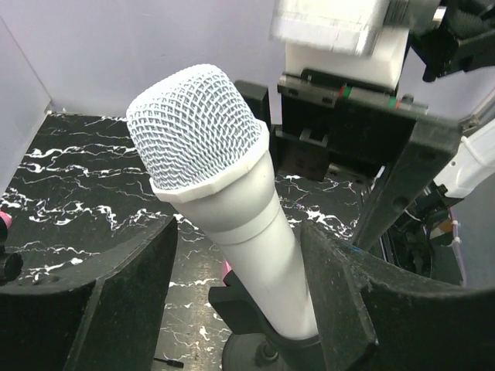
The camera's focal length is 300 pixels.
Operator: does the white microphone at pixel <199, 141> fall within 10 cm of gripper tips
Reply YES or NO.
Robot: YES
